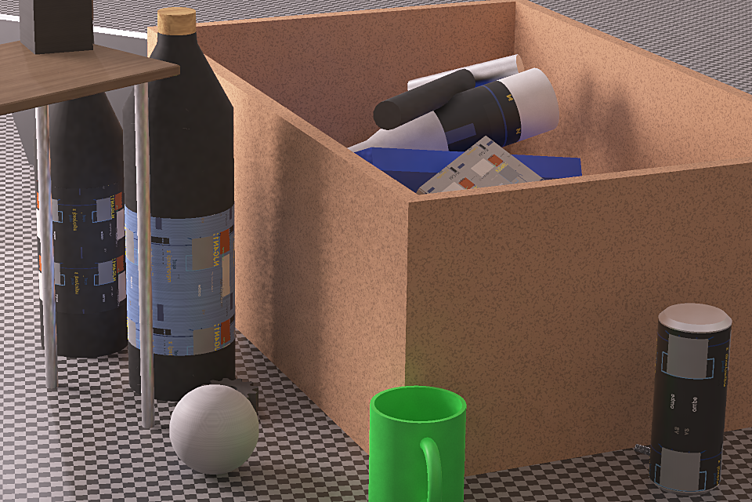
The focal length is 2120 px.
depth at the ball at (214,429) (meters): 1.55
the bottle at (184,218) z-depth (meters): 1.67
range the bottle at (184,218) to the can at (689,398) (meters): 0.42
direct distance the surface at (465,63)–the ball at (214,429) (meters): 0.71
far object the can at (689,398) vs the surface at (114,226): surface at (114,226)
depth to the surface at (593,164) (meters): 2.04
